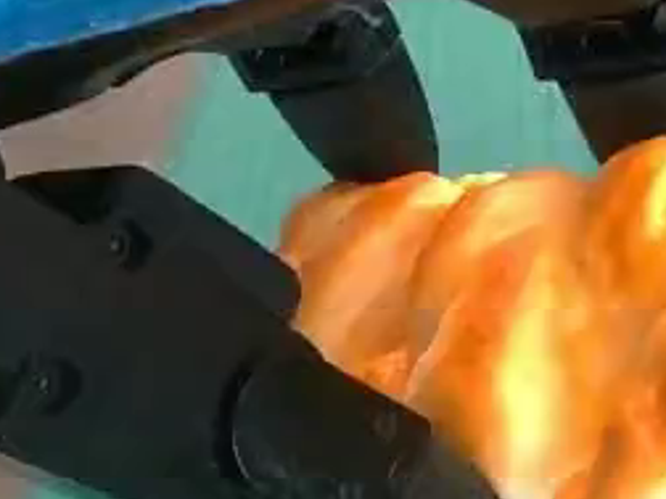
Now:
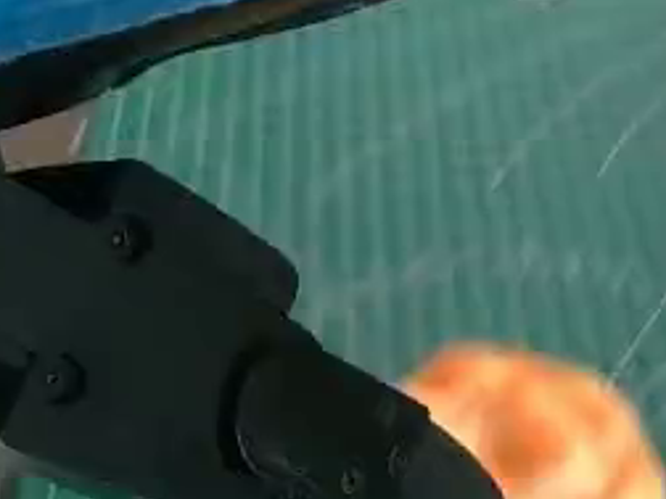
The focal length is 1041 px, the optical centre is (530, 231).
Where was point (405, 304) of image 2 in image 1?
out of view
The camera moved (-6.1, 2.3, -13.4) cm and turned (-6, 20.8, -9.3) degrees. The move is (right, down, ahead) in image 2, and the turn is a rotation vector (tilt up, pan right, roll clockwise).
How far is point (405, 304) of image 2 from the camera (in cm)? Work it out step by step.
In image 1: out of view, so can't triangulate
Estimated depth ≈ 30.6 cm
